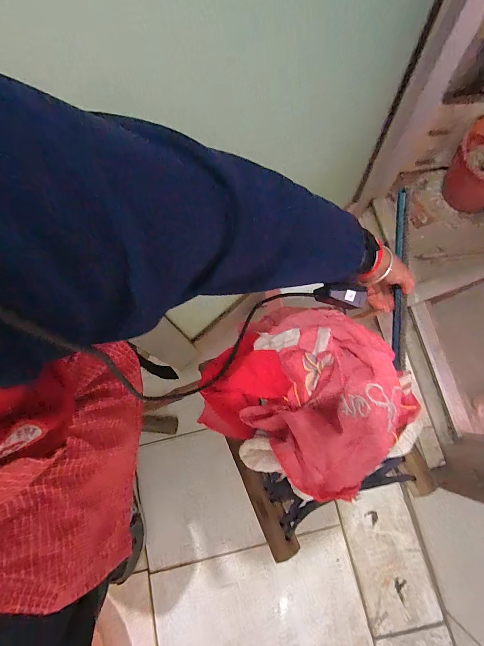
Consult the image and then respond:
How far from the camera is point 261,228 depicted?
0.865ft

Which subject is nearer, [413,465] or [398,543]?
[413,465]

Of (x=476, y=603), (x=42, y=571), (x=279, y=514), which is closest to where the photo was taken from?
(x=42, y=571)

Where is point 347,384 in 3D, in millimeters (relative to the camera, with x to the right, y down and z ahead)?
(117, 68, 327)

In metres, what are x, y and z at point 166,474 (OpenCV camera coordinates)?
(-0.159, 0.328, 0.658)

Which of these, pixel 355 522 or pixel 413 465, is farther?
pixel 355 522

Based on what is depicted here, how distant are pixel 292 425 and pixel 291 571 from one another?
0.45 m

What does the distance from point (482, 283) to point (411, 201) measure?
311 mm

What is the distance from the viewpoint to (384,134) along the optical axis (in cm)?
55.6

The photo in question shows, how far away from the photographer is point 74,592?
277mm

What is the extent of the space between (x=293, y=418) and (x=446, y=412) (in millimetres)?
484

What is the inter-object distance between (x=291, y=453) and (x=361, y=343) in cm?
15.1

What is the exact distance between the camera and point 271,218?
267 mm

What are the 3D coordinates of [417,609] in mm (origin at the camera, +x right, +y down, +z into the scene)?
(333, 539, 525)

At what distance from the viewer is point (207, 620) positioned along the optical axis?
56.3 centimetres

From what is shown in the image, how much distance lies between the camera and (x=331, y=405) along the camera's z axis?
12.63 inches

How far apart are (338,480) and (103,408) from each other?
27.1 centimetres

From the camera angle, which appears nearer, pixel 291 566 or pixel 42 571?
pixel 42 571

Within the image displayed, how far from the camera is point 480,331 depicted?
0.79 m

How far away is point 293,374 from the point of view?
34.5 centimetres

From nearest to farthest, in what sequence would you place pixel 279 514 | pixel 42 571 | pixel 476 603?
pixel 42 571, pixel 279 514, pixel 476 603

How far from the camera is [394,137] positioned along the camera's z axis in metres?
0.61

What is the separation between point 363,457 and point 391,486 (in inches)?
14.46
